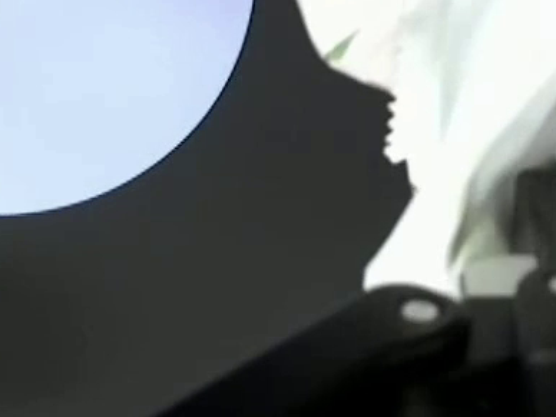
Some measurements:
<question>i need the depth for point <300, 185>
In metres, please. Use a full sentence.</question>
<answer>Point <300, 185> appears at a camera distance of 0.483 metres.</answer>
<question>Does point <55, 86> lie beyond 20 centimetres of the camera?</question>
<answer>yes</answer>
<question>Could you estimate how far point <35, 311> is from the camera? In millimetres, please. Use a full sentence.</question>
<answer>Measured from the camera, point <35, 311> is 533 millimetres away.</answer>
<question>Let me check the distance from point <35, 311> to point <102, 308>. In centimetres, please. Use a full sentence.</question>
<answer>A string stretched from point <35, 311> to point <102, 308> would measure 3.3 centimetres.</answer>
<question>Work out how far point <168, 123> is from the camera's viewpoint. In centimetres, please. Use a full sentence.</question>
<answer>Seen from the camera, point <168, 123> lies at a depth of 47.3 centimetres.</answer>
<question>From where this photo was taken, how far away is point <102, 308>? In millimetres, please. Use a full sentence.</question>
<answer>Point <102, 308> has a depth from the camera of 528 millimetres.</answer>
